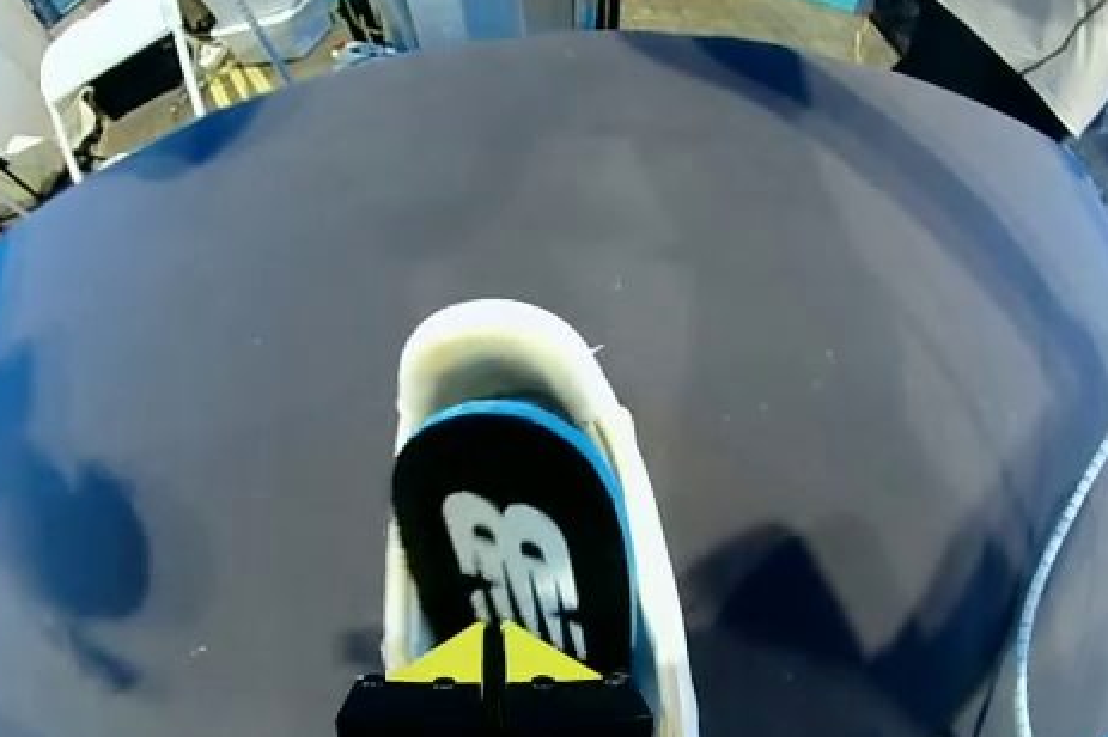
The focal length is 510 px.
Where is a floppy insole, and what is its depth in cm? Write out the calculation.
Pixel: (508, 506)
Edges: (400, 536), (625, 536)
Size in the image = 625 − 400 = 225 px
Physical size ≈ 5.6 cm
Depth = focal length × physical size ÷ size in the image = 510 × 5.6 ÷ 225 = 12.7 cm
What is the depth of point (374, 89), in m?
0.292
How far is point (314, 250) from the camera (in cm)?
26.1
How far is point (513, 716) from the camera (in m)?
0.072
